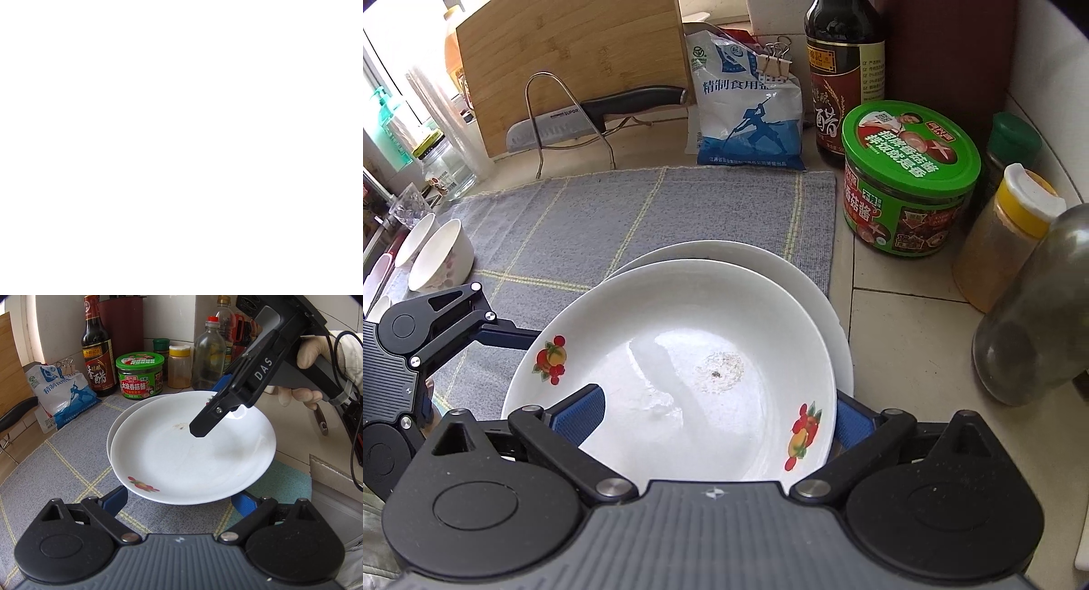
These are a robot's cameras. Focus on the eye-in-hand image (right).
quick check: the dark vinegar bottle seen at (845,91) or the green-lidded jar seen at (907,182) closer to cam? Of the dark vinegar bottle seen at (845,91) and the green-lidded jar seen at (907,182), the one in front from the camera's view is the green-lidded jar.
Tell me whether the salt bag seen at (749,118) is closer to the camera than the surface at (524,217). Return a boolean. true
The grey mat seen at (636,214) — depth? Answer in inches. From the viewpoint of this photo, the grey mat seen at (636,214) is 12.4 in away.
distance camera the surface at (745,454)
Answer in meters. The surface at (745,454) lies at roughly 0.137 m from the camera.
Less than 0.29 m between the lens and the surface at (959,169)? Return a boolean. true
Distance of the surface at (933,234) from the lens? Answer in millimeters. The depth of the surface at (933,234) is 197 mm.
